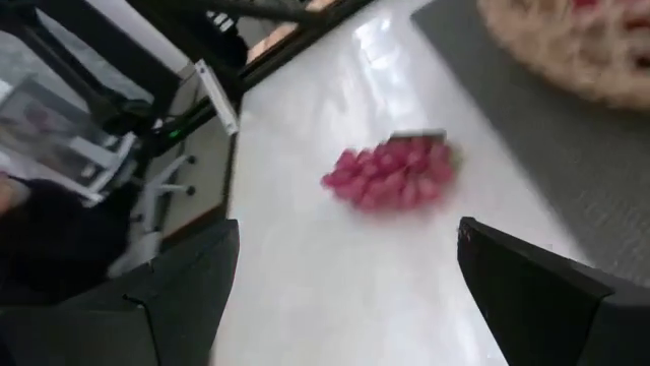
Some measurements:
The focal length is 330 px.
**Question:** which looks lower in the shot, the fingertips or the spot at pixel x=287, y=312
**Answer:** the spot at pixel x=287, y=312

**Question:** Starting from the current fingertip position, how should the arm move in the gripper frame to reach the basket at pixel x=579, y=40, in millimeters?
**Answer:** 139 millimetres right; 66 millimetres up; 112 millimetres forward

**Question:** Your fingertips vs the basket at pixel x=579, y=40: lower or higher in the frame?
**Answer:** lower

